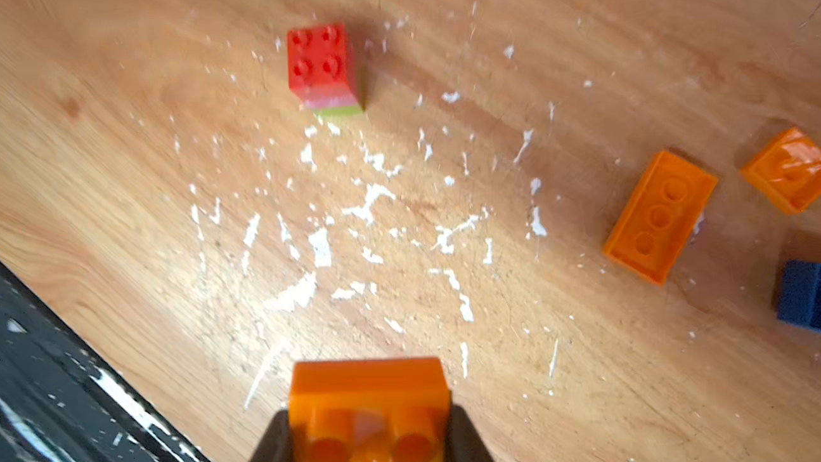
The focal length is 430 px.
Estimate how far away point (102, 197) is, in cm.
30.6
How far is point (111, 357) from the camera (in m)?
0.293
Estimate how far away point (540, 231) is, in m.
0.259
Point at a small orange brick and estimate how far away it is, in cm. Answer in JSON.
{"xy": [790, 172], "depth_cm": 23.2}
